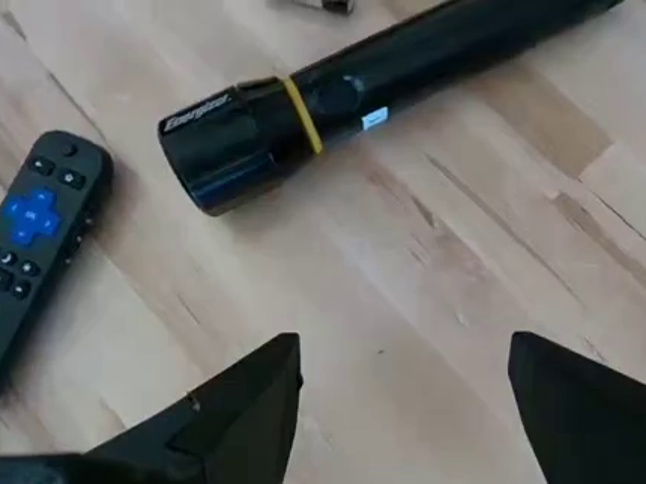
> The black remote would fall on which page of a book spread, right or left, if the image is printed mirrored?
right
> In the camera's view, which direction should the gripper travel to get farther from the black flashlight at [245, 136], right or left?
right
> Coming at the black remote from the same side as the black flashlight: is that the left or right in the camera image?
right
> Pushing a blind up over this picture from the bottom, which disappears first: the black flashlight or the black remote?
the black remote
